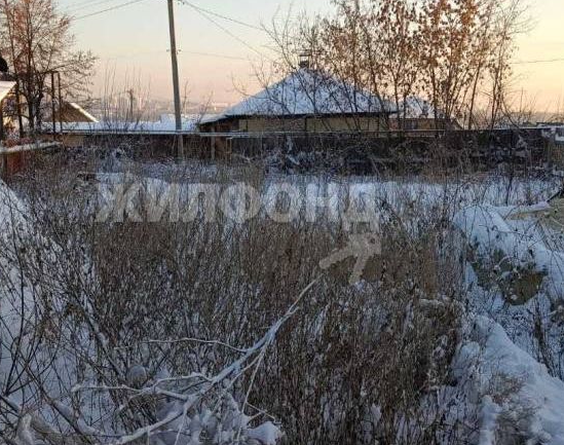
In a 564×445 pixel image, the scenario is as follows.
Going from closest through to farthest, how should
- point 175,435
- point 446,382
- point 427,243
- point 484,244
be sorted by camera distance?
point 175,435 < point 446,382 < point 427,243 < point 484,244

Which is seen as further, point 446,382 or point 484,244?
point 484,244

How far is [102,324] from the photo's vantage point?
321 cm

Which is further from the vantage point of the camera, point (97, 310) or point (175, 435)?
point (97, 310)

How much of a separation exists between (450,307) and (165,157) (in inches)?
347

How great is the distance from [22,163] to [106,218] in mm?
6977

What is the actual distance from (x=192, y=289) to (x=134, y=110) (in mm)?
8189

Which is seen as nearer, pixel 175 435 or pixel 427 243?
pixel 175 435

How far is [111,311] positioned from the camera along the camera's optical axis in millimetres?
3595

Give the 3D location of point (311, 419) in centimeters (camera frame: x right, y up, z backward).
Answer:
(15, -98, -307)

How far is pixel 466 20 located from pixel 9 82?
11.5m

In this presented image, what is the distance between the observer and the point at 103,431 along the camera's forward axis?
2707 millimetres

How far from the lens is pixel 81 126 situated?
74.6ft

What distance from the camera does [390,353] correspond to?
10.5 feet

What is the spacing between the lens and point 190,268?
3.90 meters

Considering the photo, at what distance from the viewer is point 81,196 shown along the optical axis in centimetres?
515

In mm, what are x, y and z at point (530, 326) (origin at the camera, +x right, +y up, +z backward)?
(2001, -840, -5124)

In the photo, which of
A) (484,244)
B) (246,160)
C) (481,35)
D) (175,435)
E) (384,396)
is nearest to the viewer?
(175,435)

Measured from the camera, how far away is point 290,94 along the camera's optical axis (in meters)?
18.7

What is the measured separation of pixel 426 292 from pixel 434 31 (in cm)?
1429

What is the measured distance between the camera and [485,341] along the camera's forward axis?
167 inches

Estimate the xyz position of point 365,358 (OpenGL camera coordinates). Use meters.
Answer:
(0.42, -0.69, -3.15)

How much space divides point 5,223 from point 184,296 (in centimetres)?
133
